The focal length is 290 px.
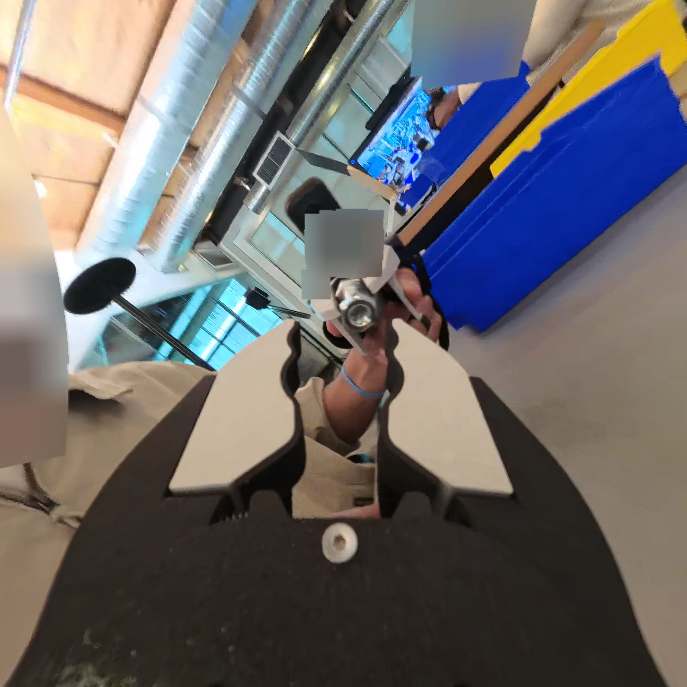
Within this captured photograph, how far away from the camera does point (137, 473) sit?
0.064m

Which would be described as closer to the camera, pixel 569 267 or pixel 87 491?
pixel 87 491

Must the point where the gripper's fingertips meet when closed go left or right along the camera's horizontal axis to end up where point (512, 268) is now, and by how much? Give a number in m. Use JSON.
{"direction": "right", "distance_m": 0.200}

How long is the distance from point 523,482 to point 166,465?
8.0 centimetres

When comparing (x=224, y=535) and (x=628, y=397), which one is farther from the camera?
(x=628, y=397)

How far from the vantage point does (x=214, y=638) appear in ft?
0.130

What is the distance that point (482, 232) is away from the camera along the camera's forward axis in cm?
32.3

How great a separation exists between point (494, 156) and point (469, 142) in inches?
5.92

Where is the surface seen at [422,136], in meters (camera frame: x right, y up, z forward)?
(0.914, 2.399, 3.340)

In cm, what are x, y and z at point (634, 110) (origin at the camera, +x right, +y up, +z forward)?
(27.5, 22.0, 27.2)

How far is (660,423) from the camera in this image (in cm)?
15.6

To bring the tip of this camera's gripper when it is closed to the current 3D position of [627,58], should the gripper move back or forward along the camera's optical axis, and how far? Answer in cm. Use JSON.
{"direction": "forward", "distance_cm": 31.9}

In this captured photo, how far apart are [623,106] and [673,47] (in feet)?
1.316

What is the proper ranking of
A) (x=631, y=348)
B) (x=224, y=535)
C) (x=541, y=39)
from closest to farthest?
1. (x=224, y=535)
2. (x=631, y=348)
3. (x=541, y=39)

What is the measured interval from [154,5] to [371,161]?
7.460ft

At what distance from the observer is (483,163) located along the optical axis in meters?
0.707

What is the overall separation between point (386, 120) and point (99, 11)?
2.615 metres

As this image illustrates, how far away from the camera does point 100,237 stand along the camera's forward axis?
8.885 feet

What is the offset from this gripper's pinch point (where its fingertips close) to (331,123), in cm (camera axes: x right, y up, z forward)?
(-18.1, 343.5, 436.4)

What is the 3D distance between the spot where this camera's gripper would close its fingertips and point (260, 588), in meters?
0.111

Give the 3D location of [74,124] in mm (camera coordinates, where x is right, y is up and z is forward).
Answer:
(-2035, 1658, 2184)

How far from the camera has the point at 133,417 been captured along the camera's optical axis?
32.3 centimetres

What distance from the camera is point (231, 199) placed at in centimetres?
437.3

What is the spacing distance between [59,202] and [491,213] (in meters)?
3.751

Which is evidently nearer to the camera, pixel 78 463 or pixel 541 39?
pixel 78 463

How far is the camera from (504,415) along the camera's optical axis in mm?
79

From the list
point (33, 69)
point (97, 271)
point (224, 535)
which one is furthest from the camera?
point (33, 69)
